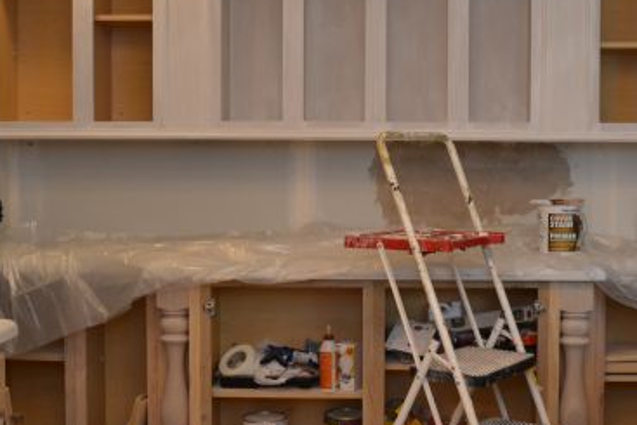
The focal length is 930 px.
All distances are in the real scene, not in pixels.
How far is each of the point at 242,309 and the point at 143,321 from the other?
379 mm

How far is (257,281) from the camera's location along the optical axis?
3.19 metres

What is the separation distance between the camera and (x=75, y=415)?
3387 mm

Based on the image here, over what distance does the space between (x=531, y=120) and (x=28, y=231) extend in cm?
207

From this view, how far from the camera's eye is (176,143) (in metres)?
3.81

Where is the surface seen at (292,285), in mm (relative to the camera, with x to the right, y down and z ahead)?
(-89, 254, 3282)

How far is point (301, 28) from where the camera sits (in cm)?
346

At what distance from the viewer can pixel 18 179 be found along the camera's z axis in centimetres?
388

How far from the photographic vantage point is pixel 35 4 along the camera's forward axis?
3.86m

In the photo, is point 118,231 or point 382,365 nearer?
point 382,365

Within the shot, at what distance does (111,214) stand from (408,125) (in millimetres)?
1291

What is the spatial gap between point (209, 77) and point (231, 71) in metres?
0.27

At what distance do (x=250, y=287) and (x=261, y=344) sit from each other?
23 centimetres

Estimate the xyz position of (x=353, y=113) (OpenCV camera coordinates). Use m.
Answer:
(0.14, -0.40, 3.75)

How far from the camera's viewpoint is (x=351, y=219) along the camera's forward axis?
3.76m

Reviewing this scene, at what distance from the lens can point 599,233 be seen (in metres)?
3.67

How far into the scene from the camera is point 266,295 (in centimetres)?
363

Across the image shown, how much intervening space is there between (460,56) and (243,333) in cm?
136

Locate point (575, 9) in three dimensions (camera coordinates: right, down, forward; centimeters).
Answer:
(96, -76, 338)
